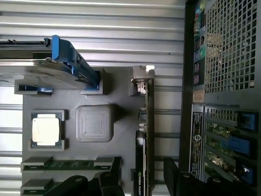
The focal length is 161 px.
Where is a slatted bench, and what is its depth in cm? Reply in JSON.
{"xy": [102, 24], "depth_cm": 27.1}
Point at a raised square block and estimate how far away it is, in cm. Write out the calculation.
Pixel: (94, 123)
Opposite edges: (76, 123), (113, 123)
Apparent size = 113 - 76 = 37 px
Real size ≈ 2.8 cm
Depth = focal length · real size / apparent size = 161 · 2.8 / 37 = 12.2 cm
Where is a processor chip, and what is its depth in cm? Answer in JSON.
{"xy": [46, 130], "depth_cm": 24.4}
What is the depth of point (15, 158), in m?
0.267
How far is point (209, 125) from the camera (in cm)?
23.1
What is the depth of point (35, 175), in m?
0.248
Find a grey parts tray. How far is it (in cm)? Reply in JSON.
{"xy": [122, 135], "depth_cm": 26.1}
